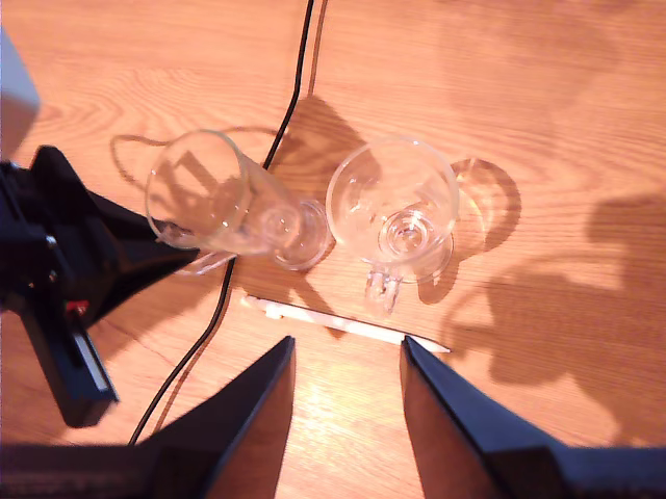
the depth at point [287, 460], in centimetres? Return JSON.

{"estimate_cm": 32.1}

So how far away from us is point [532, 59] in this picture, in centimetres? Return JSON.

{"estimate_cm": 33.6}

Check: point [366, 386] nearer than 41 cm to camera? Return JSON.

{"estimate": true}

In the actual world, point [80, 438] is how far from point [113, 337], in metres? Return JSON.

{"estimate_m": 0.078}

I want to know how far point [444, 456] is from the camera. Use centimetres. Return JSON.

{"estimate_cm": 9.2}

